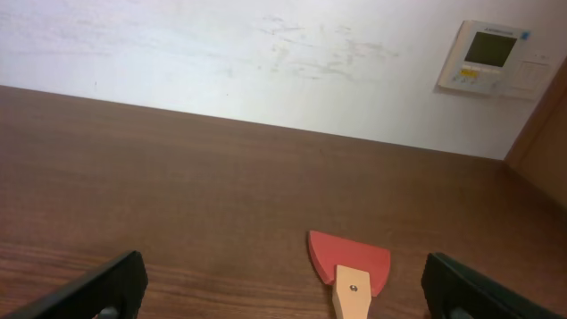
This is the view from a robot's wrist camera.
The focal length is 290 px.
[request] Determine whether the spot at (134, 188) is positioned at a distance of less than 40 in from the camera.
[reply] yes
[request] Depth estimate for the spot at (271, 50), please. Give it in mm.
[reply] 561
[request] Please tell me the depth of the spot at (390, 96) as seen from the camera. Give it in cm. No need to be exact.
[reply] 61
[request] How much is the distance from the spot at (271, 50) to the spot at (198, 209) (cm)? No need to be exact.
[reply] 35
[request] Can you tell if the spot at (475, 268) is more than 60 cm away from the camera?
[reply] no
